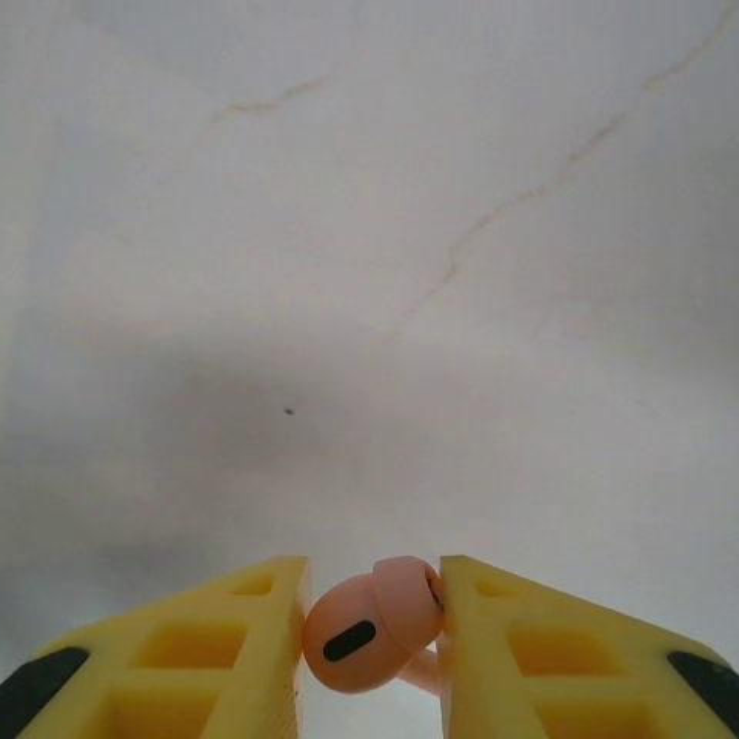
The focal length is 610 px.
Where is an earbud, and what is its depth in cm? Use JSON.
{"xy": [371, 627], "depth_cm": 8.7}
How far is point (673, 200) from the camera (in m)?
0.166
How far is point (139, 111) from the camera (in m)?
0.332
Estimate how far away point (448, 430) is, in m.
0.203
